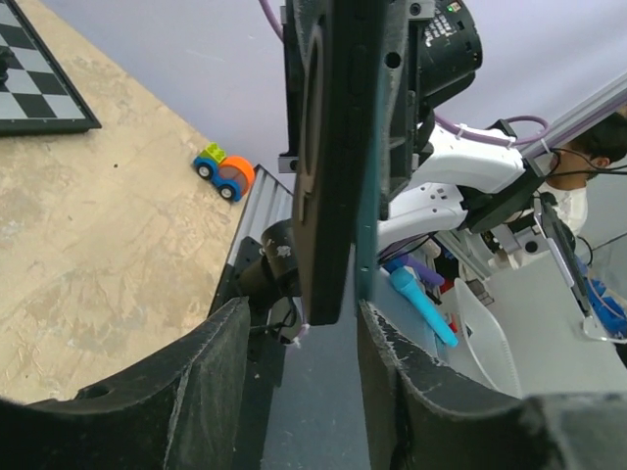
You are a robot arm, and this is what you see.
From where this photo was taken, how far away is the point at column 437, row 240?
The point at column 437, row 240 sits about 142.0 cm away.
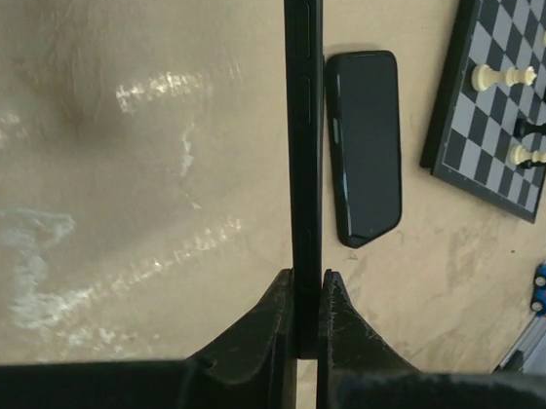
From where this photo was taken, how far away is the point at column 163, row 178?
The point at column 163, row 178 sits about 23.9 cm away.
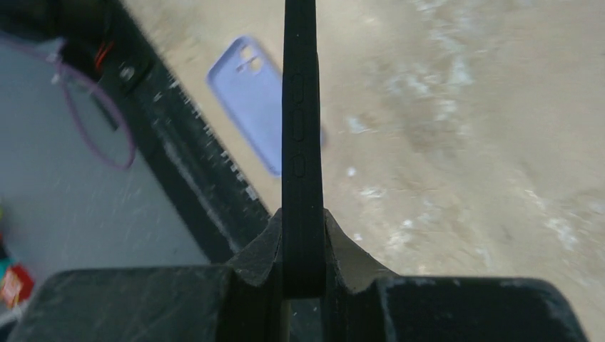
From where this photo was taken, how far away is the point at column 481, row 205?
The point at column 481, row 205 sits about 27.9 cm away.
